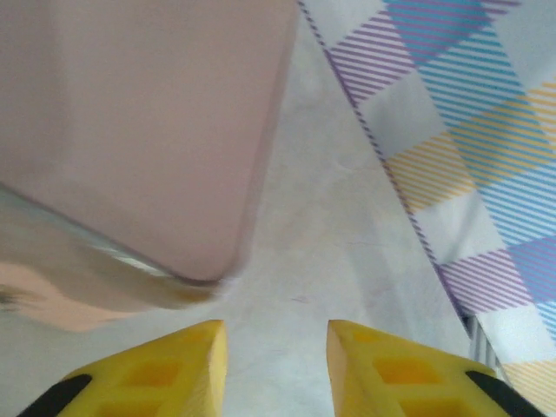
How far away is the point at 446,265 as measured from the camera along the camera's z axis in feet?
1.638

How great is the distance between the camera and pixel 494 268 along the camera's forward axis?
1.530 ft

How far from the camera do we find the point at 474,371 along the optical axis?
63 millimetres

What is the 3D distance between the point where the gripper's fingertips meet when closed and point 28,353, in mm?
90

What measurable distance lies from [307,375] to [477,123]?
37.8 cm

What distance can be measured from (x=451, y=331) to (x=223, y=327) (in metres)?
0.410

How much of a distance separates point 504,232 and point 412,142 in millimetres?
168

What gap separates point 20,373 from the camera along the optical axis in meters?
0.114

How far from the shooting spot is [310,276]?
24.7 centimetres

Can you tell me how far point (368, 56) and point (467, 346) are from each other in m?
0.401

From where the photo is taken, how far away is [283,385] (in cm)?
19.4

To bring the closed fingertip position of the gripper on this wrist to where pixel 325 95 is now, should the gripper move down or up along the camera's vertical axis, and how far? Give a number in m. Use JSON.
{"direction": "up", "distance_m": 0.164}

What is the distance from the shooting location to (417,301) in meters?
0.367

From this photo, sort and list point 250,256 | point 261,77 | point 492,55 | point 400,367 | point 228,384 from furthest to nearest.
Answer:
point 492,55, point 250,256, point 228,384, point 261,77, point 400,367

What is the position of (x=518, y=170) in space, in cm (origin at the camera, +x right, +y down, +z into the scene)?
(30.2, -4.8, 41.5)

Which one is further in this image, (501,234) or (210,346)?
(501,234)

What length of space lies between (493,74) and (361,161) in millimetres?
188

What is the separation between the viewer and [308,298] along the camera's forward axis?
0.237m

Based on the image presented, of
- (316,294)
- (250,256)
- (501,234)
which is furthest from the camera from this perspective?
(501,234)

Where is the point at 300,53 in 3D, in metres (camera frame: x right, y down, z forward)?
(0.030, -0.171, 0.373)

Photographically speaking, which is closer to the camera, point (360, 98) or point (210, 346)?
point (210, 346)

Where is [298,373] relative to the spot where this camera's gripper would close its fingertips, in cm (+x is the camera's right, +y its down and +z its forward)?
(1.5, 6.4, 11.2)

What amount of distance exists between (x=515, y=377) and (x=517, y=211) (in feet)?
0.867

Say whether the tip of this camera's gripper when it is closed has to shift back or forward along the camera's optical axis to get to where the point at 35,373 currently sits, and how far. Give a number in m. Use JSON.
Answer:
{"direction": "forward", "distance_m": 0.024}

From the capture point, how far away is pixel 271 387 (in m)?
0.187

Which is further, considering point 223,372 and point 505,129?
point 505,129

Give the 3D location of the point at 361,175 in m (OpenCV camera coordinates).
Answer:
(0.098, -0.038, 0.375)
